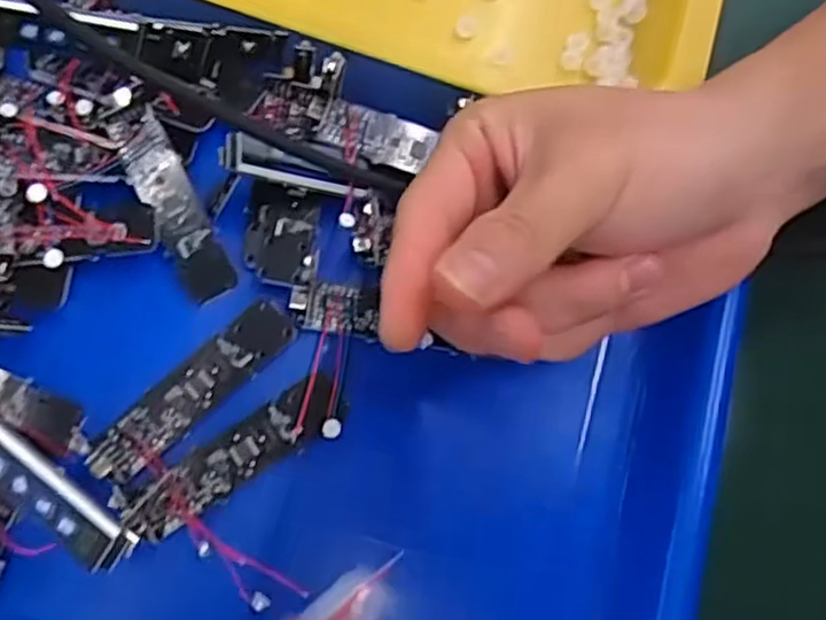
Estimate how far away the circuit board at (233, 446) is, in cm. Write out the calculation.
Endpoints: (124, 523), (338, 394)
True span ≈ 8.3 cm
Span in pixels = √((338 - 124)² + (523 - 394)²) = 250 px
Focal length ≈ 790 px
Distance from the camera = focal length × true span / span in pixels = 790 × 8.3 / 250 = 26.2 cm
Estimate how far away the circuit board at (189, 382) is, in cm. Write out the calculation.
Endpoints: (93, 477), (283, 311)
True span ≈ 8.6 cm
Span in pixels = √((283 - 93)² + (477 - 311)²) = 252 px
Distance from the camera = focal length × true span / span in pixels = 790 × 8.6 / 252 = 27.0 cm
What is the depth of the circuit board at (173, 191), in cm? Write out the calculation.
Endpoints: (124, 110), (218, 296)
True span ≈ 7.5 cm
Span in pixels = √((218 - 124)² + (296 - 110)²) = 208 px
Distance from the camera = focal length × true span / span in pixels = 790 × 7.5 / 208 = 28.5 cm
